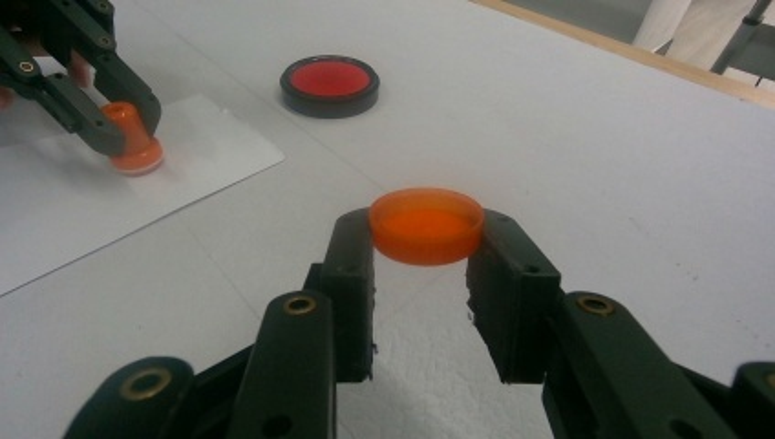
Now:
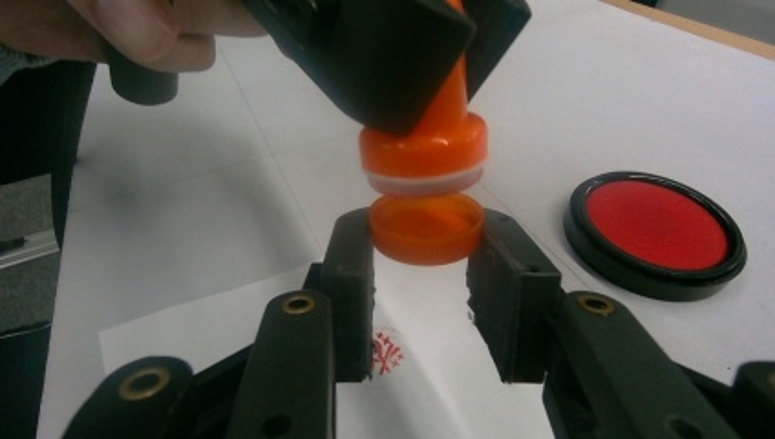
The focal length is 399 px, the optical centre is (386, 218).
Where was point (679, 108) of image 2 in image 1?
[387, 26]
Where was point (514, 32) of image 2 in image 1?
out of view
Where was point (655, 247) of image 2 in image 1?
[324, 89]
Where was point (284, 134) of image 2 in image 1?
hidden
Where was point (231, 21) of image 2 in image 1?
out of view
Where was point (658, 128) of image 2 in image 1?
[369, 38]
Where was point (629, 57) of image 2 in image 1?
out of view
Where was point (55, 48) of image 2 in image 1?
out of view
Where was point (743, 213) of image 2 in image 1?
[399, 76]
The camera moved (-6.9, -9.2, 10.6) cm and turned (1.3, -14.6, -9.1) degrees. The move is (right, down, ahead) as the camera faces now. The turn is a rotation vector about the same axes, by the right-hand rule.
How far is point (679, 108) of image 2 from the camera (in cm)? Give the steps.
Same point in image 1: (387, 26)
Lens distortion: small
Without the rotation = (387, 26) rotated by (-1.3, 14.6, 9.1) degrees = (521, 40)
Shift in x = 521 − 679 = -158 px
Pixels from centre = 521 − 386 = 135 px
Depth = (focal length × move right − pixels from centre × move ahead) ÷ shift = (399 × (-6.9) − 135 × 10.6) ÷ (-158) = (-2753.1 − 1431) ÷ (-158) = -4184.1 ÷ (-158) = 26.5 cm
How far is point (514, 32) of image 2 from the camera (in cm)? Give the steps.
Same point in image 1: out of view, so can't triangulate
Depth ≈ 7.2 cm
